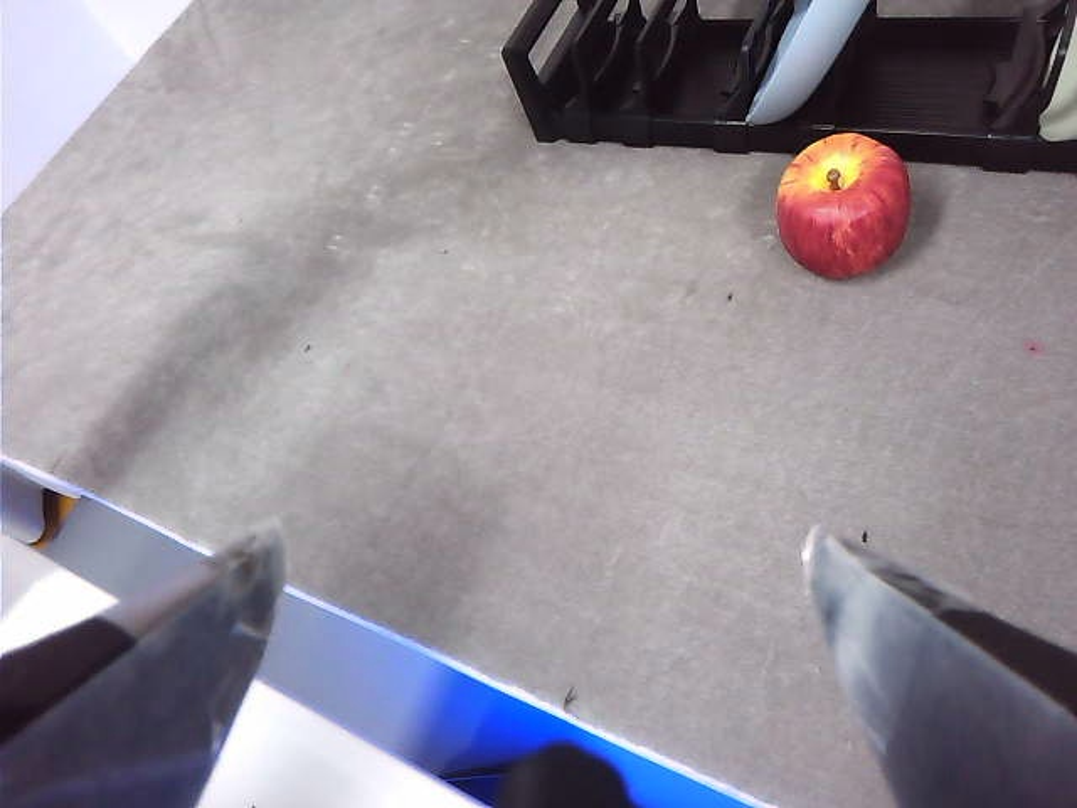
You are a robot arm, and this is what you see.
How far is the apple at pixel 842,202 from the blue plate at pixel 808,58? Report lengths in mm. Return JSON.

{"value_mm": 79}

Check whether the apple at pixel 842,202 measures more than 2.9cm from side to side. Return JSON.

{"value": true}

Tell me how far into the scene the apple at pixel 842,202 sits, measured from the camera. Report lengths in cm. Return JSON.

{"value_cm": 39.1}

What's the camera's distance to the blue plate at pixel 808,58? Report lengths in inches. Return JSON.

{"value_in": 15.6}

